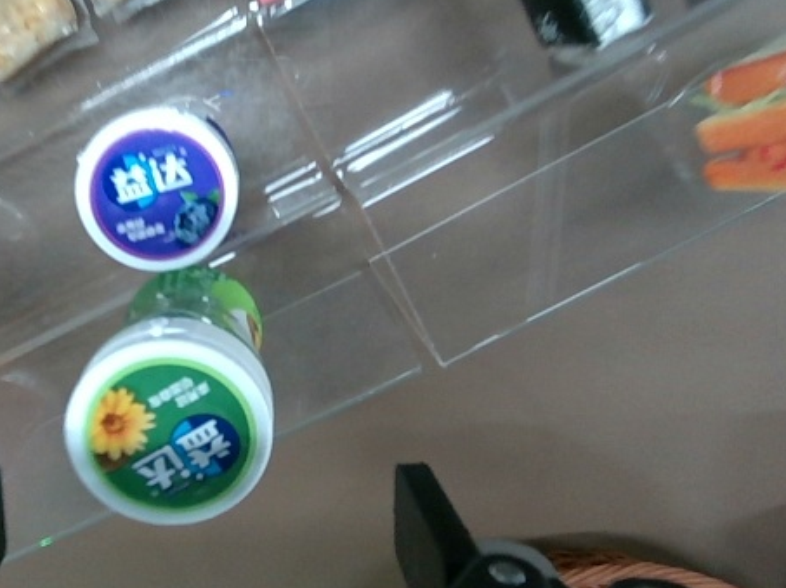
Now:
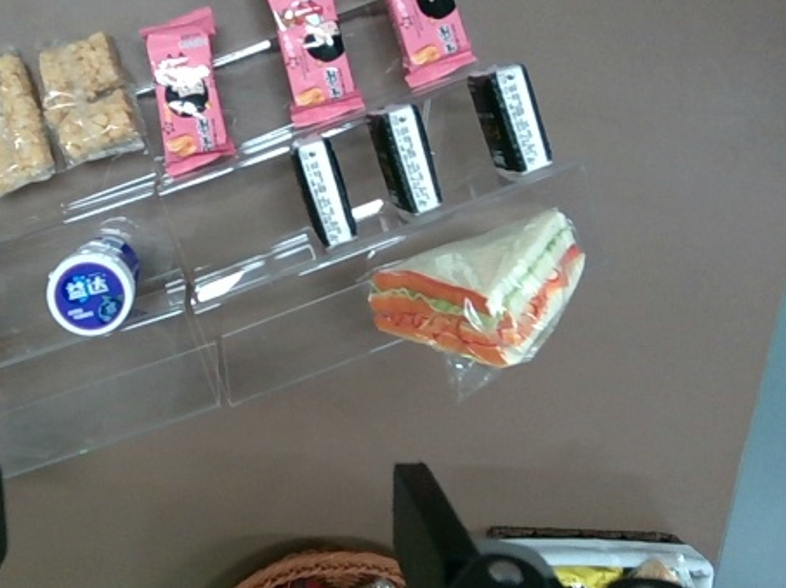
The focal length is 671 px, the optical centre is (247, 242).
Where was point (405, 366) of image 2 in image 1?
[654, 272]
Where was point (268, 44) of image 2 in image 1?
out of view
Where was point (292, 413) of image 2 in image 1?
[485, 363]
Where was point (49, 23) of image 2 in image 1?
out of view
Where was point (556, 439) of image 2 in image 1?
out of view
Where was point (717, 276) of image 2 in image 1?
out of view
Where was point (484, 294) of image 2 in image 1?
out of view
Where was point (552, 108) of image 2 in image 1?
out of view
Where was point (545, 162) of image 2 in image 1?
out of view
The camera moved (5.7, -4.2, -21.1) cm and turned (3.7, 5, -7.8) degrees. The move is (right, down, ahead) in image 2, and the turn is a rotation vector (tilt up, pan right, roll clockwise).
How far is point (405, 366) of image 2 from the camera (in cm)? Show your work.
Match in image 1: (654, 272)
Lens distortion: small
Corrected for the turn = (654, 272) rotated by (-3.7, -5, 7.8) degrees = (570, 362)
Parallax in x = 570 − 405 = 165 px
Pixels from centre = 570 − 247 = 323 px
Depth = (focal length × move right − pixels from centre × move ahead) / parallax = (671 × 5.7 − 323 × (-21.1)) / 165 = (3824.7 − (-6815.3)) / 165 = 10640 / 165 = 64.5 cm
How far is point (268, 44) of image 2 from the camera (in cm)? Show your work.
Match in image 1: out of view, so can't triangulate
Estimated depth ≈ 57.5 cm
